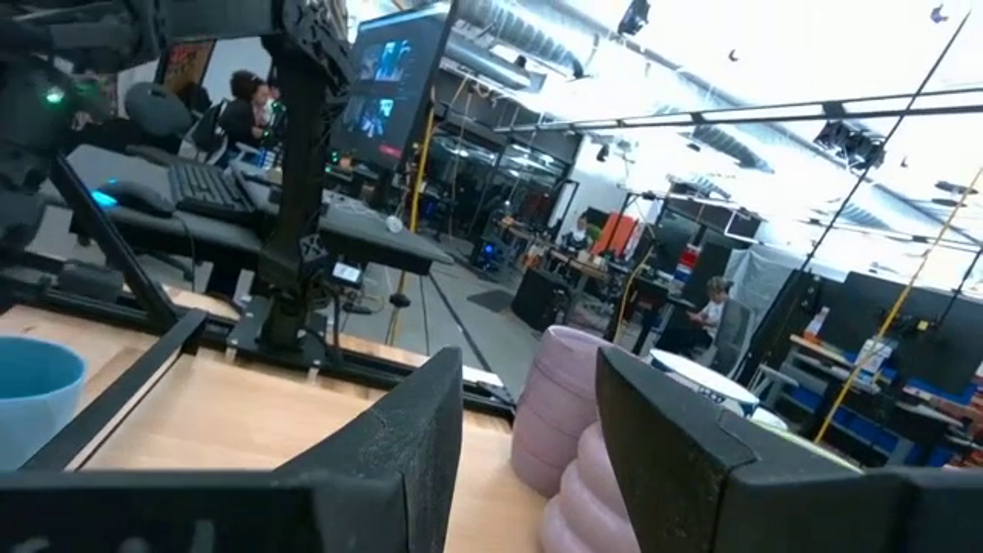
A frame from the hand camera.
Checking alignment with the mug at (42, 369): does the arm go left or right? left
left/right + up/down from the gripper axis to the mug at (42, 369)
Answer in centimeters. left by 33.9 cm / down by 13.5 cm
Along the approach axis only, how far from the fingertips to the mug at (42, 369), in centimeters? 22.0 cm
